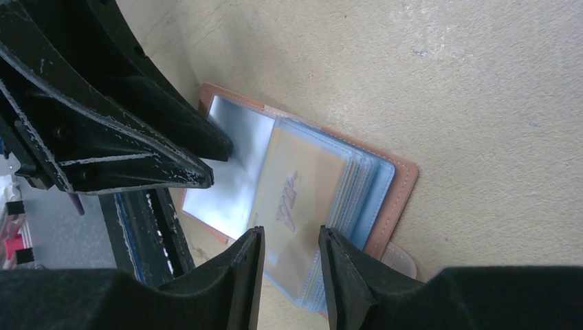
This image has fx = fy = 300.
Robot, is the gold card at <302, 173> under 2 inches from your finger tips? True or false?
true
